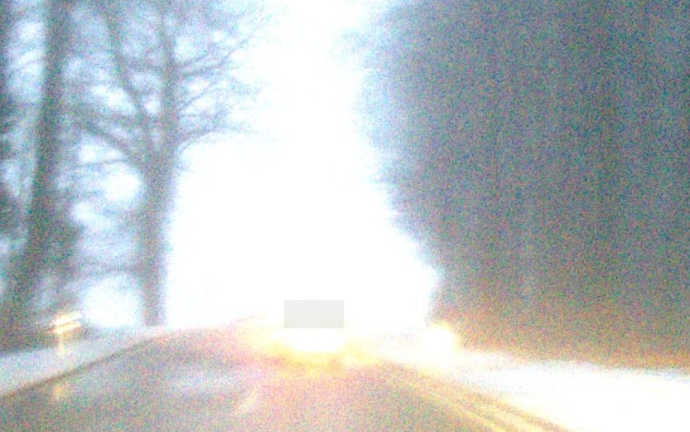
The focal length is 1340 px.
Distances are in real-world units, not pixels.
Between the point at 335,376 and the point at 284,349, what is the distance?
129cm

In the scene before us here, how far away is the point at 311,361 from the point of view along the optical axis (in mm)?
29750

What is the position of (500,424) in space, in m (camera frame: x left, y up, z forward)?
(-1.94, -2.47, 16.48)

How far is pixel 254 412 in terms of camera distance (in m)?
18.0

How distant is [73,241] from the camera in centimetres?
4923

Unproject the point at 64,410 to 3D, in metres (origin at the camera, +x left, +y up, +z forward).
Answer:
(5.63, -3.72, 27.17)

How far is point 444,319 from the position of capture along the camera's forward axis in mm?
27744

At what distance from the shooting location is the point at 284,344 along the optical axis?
2990cm

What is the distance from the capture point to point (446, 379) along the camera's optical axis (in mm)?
26635

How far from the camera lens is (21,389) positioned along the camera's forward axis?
19.0 m

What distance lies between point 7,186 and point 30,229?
4.43m

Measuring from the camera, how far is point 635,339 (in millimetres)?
32439

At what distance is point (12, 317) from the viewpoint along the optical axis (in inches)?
1688

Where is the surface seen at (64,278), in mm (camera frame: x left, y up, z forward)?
(10079, -2162, 48881)
